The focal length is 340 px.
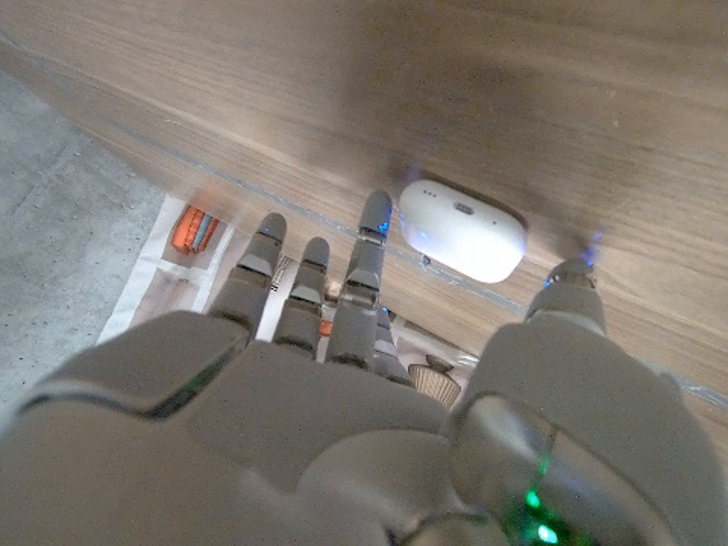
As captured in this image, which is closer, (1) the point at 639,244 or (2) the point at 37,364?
(1) the point at 639,244

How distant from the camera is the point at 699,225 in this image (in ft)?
0.32

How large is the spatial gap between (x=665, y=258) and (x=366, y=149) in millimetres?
126

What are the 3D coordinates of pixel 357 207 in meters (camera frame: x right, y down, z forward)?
(-0.004, -0.041, 0.228)

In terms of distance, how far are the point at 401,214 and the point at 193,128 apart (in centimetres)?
20.3

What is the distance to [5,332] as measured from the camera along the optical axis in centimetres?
60.2

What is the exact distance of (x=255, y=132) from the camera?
0.21 m

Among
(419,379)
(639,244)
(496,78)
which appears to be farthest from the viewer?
(419,379)

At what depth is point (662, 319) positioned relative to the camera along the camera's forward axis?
0.482 feet

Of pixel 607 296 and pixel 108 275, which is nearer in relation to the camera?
pixel 607 296

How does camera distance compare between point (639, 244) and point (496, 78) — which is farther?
point (639, 244)

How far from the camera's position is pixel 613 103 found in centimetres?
8.2

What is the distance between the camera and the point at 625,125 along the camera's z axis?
8.4 centimetres

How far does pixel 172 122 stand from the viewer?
288 millimetres

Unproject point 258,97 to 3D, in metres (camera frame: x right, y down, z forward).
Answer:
(-0.052, -0.081, 0.175)

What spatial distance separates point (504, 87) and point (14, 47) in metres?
0.48

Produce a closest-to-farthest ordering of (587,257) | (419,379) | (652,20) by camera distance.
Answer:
(652,20)
(587,257)
(419,379)

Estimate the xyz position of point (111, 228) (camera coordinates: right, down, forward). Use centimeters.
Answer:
(-48.7, -7.9, 68.3)

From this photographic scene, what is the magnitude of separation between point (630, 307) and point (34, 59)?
53.2cm

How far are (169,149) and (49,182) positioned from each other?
1.215ft

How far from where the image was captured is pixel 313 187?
243 millimetres

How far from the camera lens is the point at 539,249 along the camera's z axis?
0.504 feet

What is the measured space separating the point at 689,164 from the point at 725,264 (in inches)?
1.77
